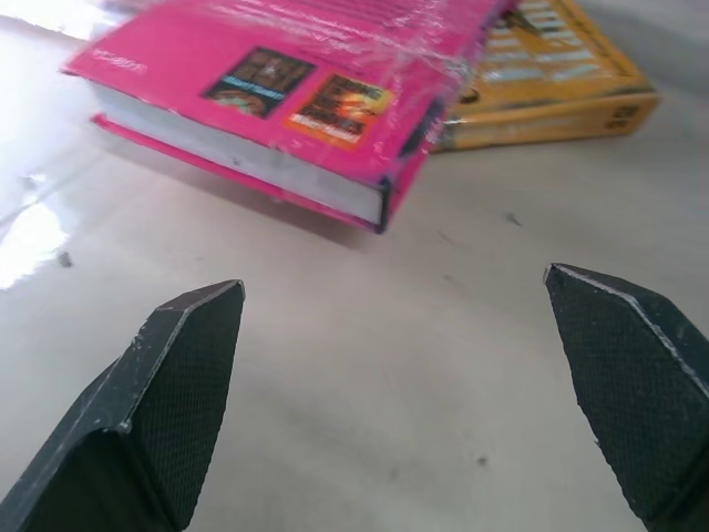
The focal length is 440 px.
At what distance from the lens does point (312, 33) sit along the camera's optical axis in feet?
0.62

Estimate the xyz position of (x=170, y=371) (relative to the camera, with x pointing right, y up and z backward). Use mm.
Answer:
(-28, -16, -65)

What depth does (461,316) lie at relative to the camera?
16.1 cm

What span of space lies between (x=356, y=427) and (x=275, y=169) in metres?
0.10

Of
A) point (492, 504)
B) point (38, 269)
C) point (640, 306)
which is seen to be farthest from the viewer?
point (38, 269)

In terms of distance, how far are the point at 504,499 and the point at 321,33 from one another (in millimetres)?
192

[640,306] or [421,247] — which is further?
[421,247]

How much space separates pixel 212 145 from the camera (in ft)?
0.57

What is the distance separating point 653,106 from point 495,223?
12.5 cm

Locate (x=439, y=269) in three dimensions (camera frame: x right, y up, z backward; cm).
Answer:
(3.3, -0.1, -17.3)

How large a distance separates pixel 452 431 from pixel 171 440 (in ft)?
0.32

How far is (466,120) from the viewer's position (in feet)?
0.70

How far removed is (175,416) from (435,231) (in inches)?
5.43

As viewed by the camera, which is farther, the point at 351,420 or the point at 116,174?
the point at 116,174

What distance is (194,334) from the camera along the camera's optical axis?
7.4cm

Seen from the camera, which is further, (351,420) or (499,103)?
(499,103)

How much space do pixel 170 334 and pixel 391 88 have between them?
0.462 ft

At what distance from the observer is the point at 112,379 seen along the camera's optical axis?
6.2cm

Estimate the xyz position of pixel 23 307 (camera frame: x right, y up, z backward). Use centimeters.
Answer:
(-12.5, -1.5, -16.2)

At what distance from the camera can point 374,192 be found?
0.15 metres

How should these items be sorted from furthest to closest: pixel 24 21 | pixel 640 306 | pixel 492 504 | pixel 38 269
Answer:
pixel 24 21 > pixel 38 269 > pixel 492 504 > pixel 640 306

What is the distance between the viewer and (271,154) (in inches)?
6.30

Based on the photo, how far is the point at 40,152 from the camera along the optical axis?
212mm
